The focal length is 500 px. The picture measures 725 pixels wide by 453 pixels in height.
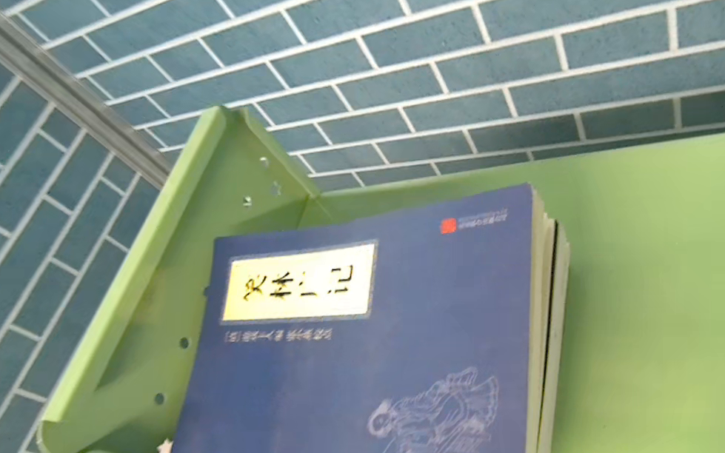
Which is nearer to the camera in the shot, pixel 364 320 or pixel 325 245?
pixel 364 320

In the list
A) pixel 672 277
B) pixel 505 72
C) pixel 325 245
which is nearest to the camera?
pixel 672 277

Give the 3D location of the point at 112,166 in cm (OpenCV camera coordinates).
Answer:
(-34.2, -6.8, 82.6)

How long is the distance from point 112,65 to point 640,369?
2.335 feet

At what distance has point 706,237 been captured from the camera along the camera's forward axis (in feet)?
0.663

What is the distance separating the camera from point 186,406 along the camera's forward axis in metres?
0.269

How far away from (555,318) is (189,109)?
0.633 m

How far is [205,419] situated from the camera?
0.257 meters

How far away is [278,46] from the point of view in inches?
23.28

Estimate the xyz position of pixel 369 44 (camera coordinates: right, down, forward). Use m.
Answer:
(0.014, -0.161, 0.539)

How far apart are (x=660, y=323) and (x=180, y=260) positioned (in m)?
0.243

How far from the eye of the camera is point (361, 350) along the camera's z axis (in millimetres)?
218

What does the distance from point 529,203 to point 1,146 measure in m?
0.729

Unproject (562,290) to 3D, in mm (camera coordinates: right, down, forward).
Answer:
(90, 27, 212)

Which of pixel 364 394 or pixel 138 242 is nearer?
pixel 364 394

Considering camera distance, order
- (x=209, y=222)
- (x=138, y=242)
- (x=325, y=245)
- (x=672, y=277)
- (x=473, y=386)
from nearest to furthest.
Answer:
(x=473, y=386) < (x=672, y=277) < (x=325, y=245) < (x=138, y=242) < (x=209, y=222)

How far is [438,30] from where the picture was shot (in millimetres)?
494

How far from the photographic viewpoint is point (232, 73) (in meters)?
0.653

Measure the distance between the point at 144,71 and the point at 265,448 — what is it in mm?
586

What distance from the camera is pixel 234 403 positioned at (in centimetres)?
25.1

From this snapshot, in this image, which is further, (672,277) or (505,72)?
(505,72)

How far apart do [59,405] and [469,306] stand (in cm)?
18.3

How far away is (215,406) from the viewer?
258 mm
